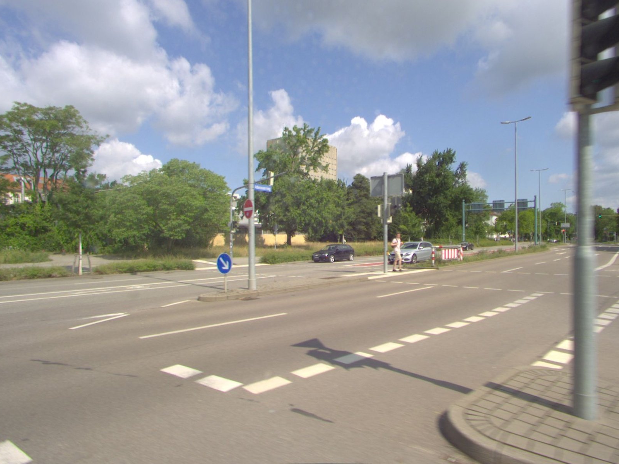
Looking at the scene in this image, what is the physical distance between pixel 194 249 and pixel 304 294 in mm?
26122

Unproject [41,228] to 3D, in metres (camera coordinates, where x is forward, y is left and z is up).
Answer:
(46.65, 31.95, 0.34)

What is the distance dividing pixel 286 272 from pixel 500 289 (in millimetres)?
11489

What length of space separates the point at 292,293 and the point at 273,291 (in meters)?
0.59

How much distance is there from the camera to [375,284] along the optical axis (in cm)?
1329

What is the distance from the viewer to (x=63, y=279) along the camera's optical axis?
62.1ft

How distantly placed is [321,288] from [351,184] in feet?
161

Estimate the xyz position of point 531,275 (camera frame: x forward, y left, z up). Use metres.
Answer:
(15.12, -9.07, -1.73)

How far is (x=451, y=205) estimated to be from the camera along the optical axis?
74.6 m

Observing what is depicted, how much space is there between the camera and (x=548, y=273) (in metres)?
16.2

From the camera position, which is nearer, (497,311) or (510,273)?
(497,311)

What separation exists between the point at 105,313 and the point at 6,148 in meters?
48.7

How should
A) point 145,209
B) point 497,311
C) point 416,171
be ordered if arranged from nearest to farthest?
1. point 497,311
2. point 145,209
3. point 416,171

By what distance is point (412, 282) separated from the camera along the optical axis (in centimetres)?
1391

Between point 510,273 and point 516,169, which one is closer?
point 510,273

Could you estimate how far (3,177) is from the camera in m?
50.3

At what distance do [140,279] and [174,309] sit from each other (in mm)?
9970

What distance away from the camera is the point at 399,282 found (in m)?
13.7

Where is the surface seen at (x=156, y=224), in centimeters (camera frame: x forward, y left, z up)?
(3338, 1316, 57)

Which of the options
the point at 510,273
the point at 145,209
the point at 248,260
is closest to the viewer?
the point at 510,273

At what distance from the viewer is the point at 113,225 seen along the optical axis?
31047 millimetres

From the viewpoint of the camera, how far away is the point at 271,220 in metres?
46.1

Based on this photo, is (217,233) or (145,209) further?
(217,233)
